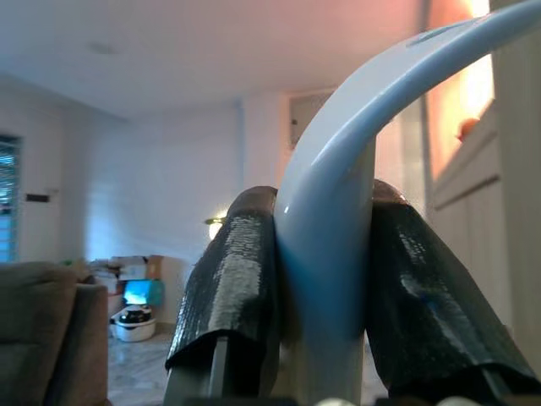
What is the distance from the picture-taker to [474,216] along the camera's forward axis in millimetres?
977

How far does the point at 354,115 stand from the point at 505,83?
100.5 cm

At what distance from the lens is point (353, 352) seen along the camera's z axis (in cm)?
7.8

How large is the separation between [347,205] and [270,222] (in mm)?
17

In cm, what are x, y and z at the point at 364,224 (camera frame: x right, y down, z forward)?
(1.8, 0.5, 6.8)

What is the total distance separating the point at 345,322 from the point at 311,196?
0.097 ft

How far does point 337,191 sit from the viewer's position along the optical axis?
0.205ft

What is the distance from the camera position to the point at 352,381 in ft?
0.268

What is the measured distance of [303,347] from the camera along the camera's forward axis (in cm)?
7.6

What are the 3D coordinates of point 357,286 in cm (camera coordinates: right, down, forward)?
(1.8, 1.8, 7.0)

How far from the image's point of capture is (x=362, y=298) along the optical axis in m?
0.072

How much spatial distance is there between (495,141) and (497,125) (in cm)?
4.0

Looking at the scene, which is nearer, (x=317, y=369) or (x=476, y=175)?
(x=317, y=369)

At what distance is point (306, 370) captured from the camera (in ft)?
0.259

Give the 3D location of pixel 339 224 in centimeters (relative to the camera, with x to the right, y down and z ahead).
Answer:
(1.3, 0.5, 6.5)

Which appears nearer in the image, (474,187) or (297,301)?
(297,301)

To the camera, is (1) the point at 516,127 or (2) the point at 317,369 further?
(1) the point at 516,127

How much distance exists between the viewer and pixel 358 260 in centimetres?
6.9

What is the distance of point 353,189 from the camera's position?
0.208ft
